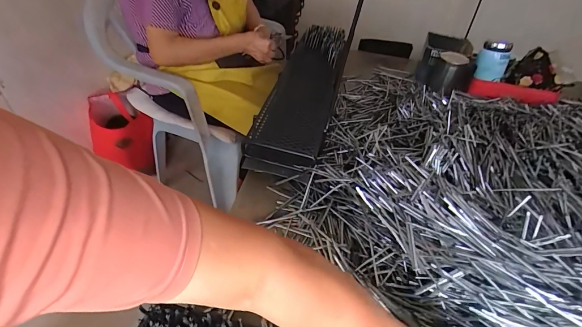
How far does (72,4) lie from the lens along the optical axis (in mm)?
919

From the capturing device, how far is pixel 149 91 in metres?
0.990

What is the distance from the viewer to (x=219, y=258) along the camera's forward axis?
0.803ft

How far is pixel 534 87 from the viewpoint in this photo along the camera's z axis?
0.980 metres

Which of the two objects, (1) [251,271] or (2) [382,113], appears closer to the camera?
(1) [251,271]

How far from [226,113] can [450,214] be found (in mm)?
676

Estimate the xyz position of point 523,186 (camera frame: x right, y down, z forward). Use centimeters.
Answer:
(40.1, 4.0, 56.0)

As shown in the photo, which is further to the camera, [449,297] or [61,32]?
[61,32]

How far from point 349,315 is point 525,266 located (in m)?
0.334

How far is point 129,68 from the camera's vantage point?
32.78 inches

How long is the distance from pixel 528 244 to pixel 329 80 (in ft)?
2.309

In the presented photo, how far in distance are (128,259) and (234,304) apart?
0.363ft

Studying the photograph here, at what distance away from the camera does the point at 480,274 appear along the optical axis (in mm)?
470

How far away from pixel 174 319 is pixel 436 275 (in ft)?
1.212

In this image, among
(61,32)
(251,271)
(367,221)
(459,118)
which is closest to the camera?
(251,271)

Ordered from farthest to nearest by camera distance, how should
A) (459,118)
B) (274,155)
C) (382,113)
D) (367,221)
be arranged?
(382,113), (459,118), (274,155), (367,221)

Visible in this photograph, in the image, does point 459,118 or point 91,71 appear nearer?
point 459,118

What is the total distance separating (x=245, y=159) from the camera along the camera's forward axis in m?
0.654

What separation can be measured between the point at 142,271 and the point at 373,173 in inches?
17.36

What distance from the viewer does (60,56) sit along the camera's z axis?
987mm

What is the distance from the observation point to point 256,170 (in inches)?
26.25

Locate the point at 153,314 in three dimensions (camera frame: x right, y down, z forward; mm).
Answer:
(-151, 166, 356)

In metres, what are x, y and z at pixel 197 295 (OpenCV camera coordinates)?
(-0.072, 0.102, 0.251)
